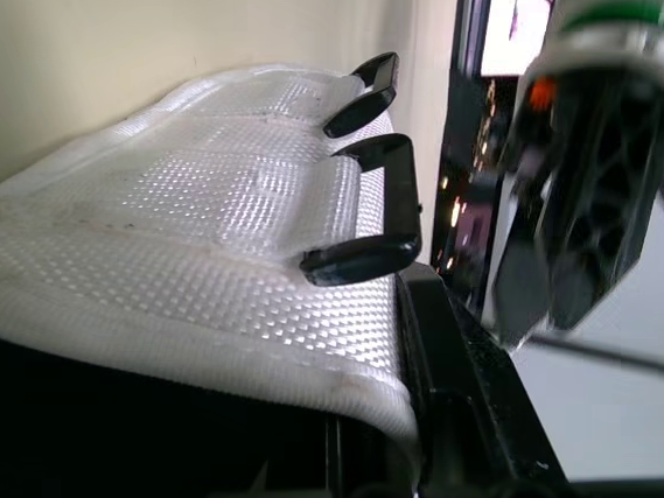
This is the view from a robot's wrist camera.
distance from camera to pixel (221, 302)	6.1 cm
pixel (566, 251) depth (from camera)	11.8 cm
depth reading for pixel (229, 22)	14.0 cm
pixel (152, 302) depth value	6.1 cm
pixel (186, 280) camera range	6.2 cm
